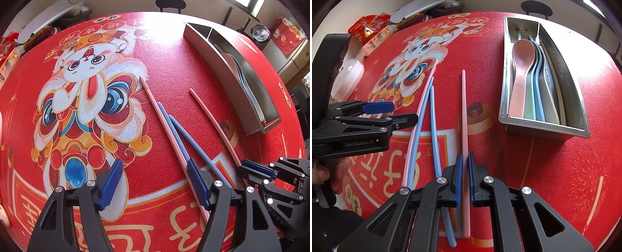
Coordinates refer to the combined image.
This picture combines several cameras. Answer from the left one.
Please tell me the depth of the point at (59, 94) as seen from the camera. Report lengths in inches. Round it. 6 inches
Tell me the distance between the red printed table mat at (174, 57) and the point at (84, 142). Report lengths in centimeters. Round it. 20 centimeters
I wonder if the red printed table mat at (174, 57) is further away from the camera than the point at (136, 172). Yep
